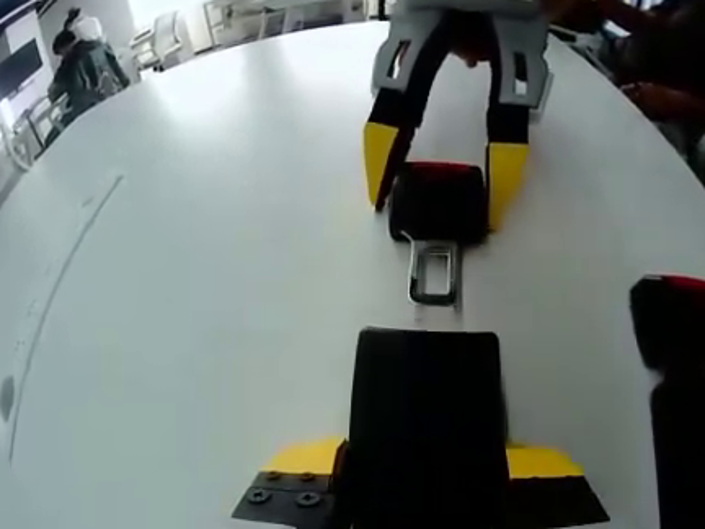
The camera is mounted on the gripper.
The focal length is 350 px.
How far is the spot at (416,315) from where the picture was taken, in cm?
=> 15.1 cm
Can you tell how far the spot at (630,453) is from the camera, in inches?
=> 3.6 in
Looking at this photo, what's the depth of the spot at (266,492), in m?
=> 0.072 m
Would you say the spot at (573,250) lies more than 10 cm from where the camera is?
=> Yes
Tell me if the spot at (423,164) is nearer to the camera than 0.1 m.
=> No
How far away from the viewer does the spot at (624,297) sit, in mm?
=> 136 mm
